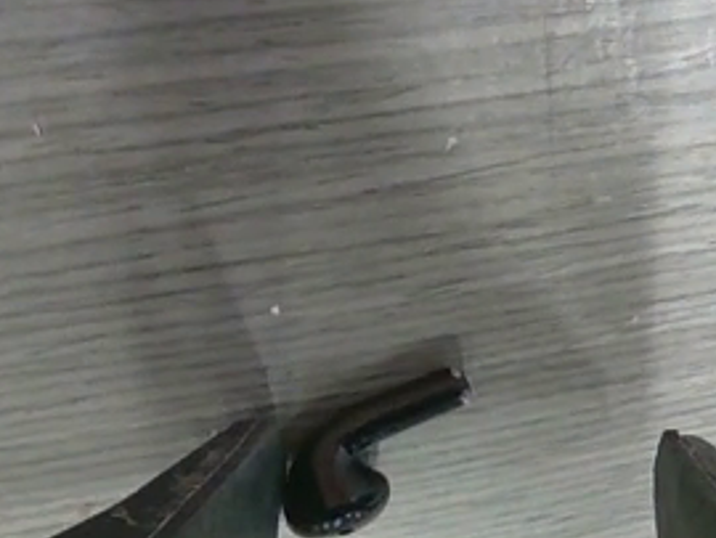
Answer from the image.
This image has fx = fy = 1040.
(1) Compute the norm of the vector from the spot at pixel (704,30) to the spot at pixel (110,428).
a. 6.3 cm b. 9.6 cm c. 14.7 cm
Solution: b
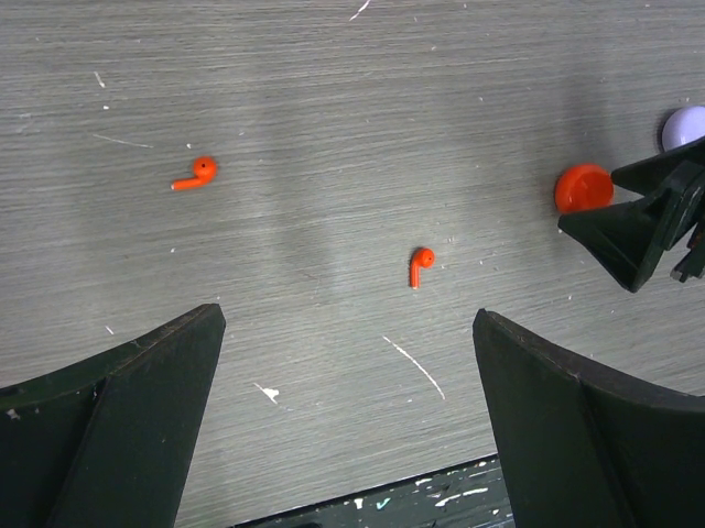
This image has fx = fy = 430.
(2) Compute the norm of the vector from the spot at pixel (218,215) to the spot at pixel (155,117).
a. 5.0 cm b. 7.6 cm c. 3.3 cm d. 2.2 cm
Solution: b
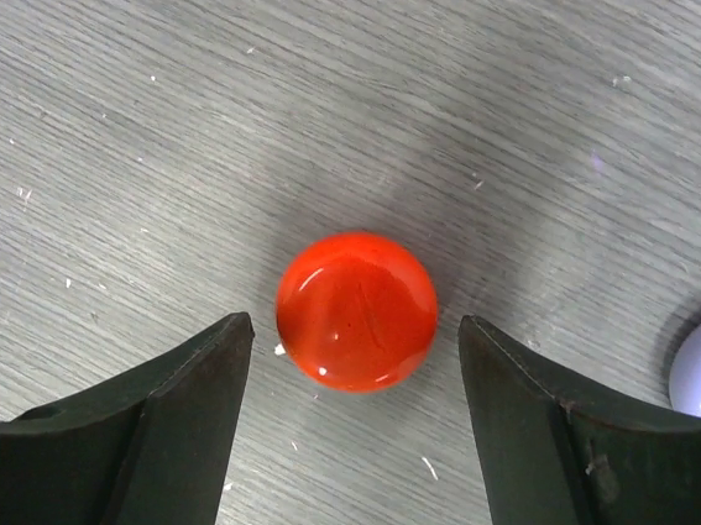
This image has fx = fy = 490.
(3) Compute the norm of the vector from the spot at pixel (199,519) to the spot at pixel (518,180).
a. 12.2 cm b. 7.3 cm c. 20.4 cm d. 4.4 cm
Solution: a
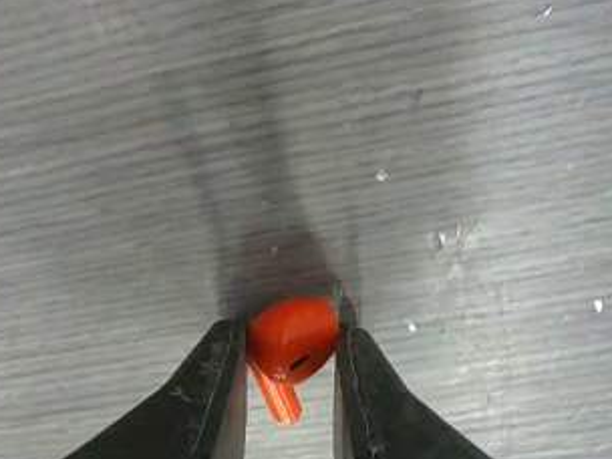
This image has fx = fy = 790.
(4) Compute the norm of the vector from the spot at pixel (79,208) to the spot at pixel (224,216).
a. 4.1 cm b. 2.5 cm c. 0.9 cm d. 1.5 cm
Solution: b
